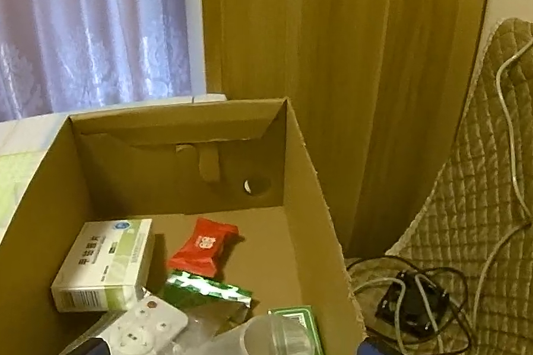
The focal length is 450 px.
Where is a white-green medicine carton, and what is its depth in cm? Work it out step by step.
Location: (104, 264)
Endpoints: (59, 268), (150, 264)
Apparent span = sqrt((150 - 59)^2 + (268 - 264)^2) = 91 px
Physical span: about 7.7 cm
Depth = focal length * physical span / apparent span = 450 * 7.7 / 91 = 38.1 cm
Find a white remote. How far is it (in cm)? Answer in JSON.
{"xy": [134, 341], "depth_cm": 28.2}
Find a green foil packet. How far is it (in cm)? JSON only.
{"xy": [209, 291], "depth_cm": 37.5}
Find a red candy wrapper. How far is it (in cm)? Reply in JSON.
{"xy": [203, 246], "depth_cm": 41.3}
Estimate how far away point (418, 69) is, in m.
0.701
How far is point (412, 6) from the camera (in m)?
0.620
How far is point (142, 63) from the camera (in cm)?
144.5
